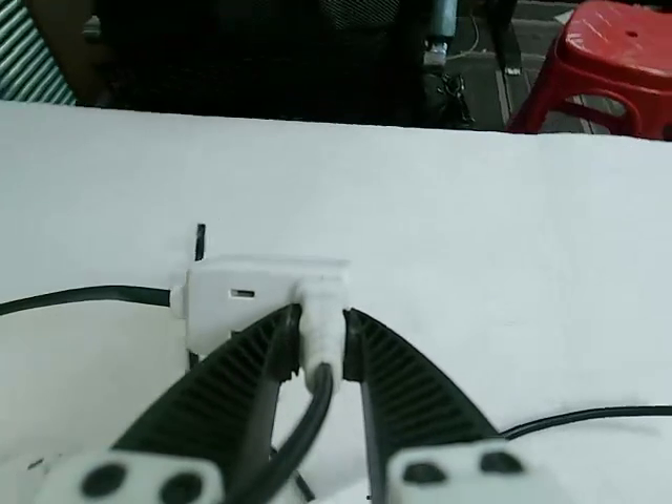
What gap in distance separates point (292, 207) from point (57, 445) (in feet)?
0.615

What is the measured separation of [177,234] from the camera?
31.2 centimetres

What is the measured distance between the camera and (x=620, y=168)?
0.340m

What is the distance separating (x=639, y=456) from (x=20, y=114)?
0.475m

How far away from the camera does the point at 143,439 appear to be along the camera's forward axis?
0.271 ft

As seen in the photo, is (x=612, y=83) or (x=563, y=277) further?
(x=612, y=83)

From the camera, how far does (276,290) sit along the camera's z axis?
15.1 cm

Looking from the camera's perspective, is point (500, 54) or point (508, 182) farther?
point (500, 54)

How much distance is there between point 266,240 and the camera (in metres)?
0.307

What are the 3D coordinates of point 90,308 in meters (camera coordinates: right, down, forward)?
(-0.151, 0.033, 0.282)

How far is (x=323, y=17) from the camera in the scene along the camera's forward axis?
1.997ft

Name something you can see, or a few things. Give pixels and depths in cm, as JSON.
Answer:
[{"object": "white two-prong plug", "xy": [322, 334], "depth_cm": 12.6}, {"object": "white outlet socket", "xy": [264, 293], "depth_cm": 15.1}, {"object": "red stool", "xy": [614, 58], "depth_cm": 100.1}]

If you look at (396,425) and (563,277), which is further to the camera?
(563,277)

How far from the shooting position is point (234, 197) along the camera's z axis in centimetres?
32.7

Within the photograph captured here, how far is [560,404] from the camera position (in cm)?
24.6

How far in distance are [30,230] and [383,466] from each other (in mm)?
324

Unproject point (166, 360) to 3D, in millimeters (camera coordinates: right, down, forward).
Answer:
(-99, 60, 262)

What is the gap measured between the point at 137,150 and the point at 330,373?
0.297m
